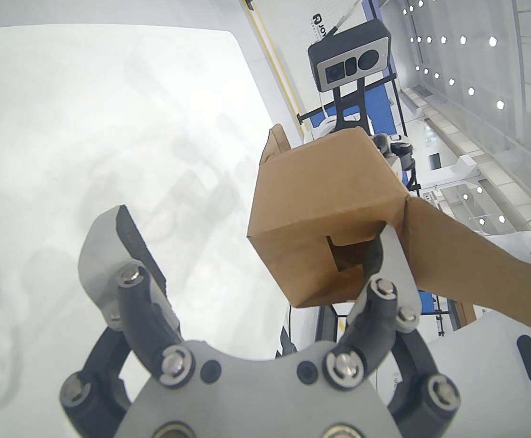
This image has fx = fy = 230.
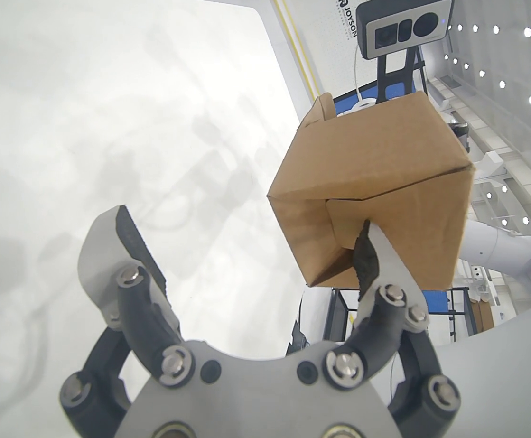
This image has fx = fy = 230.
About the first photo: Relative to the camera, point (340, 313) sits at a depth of 249.1 cm.
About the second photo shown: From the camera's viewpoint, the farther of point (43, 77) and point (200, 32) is point (200, 32).
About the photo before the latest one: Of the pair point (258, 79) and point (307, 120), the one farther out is point (307, 120).
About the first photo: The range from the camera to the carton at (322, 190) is 12.2 cm.
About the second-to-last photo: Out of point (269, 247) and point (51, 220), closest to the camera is point (269, 247).
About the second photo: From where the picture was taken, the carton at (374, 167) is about 9.9 cm away.
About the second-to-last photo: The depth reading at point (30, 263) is 16.6 cm.
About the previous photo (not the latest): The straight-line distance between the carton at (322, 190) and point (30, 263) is 22.7 cm.
